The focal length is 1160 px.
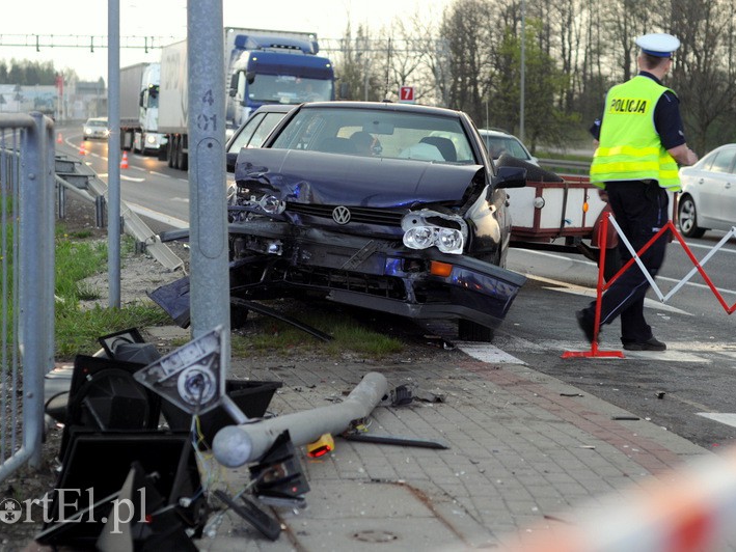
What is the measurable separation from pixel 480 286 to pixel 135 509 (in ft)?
13.4

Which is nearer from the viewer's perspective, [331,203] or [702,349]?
[331,203]

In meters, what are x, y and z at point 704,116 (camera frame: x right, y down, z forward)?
(13.36, -6.33, 46.28)

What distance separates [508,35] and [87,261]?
135 feet

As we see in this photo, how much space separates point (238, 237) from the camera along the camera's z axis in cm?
766

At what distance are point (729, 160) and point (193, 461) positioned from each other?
55.8ft

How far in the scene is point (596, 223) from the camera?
11.7 metres

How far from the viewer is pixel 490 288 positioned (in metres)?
7.24

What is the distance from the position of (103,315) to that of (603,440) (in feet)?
13.6

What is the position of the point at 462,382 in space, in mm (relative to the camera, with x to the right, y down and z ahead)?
(532, 599, 6547)

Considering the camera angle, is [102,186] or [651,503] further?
[102,186]

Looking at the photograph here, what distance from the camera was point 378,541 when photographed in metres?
3.82

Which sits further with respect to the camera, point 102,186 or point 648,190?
point 102,186

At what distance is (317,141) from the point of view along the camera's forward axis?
8865 mm

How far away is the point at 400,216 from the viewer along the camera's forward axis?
23.9ft

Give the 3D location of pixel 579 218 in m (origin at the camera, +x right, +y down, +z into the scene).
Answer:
(2.11, -0.57, 11.58)

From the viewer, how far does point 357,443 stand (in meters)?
5.02

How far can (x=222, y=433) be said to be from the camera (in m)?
3.89

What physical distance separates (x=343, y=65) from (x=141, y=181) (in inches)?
1254

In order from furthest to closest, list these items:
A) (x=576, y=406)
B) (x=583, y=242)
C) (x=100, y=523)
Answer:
(x=583, y=242), (x=576, y=406), (x=100, y=523)

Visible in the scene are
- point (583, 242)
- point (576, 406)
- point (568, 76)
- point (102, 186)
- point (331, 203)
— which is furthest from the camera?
point (568, 76)

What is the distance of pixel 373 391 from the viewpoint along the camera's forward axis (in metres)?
5.49

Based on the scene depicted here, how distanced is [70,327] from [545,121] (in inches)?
1858
